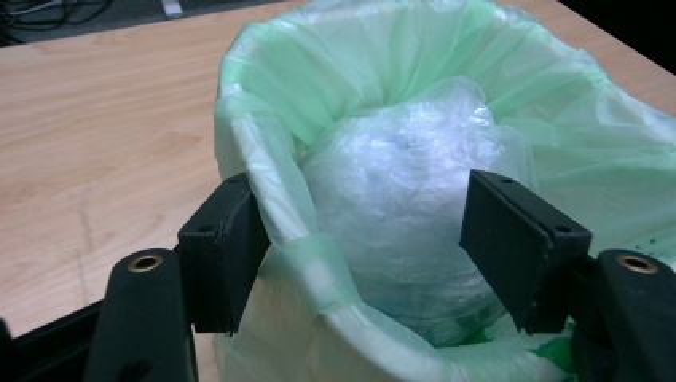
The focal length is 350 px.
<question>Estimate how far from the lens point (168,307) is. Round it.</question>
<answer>That's 6 cm.</answer>
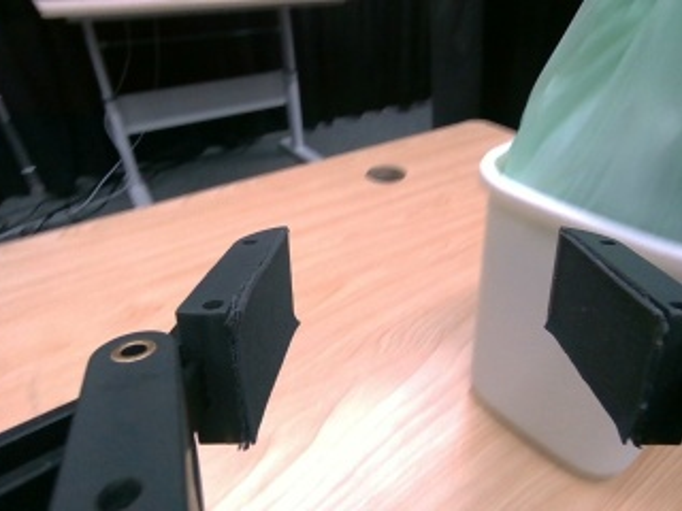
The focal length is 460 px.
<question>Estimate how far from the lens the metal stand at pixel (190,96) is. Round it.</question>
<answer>That's 198 cm.</answer>
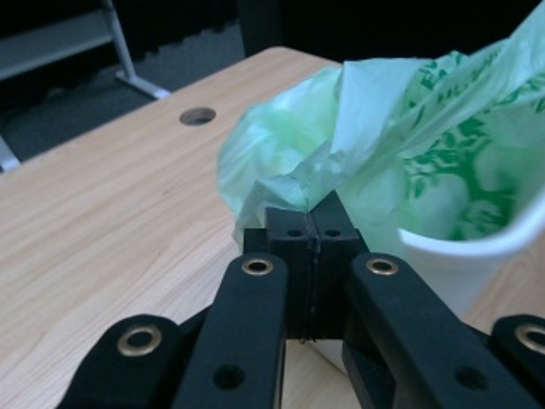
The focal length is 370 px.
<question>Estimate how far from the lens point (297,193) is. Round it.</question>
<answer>That's 11 cm.</answer>
